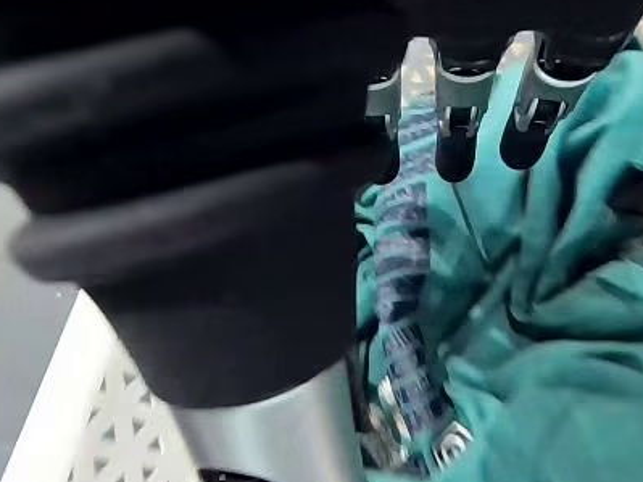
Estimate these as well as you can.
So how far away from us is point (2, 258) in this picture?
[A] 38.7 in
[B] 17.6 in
[B]
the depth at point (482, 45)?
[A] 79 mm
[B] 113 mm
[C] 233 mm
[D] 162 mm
[B]
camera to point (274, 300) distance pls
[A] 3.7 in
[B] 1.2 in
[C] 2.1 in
[C]
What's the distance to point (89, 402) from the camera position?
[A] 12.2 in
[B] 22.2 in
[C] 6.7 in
[C]
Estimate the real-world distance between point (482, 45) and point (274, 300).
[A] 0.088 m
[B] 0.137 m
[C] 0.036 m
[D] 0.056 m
[A]
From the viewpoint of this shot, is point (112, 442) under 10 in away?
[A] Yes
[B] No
[A]
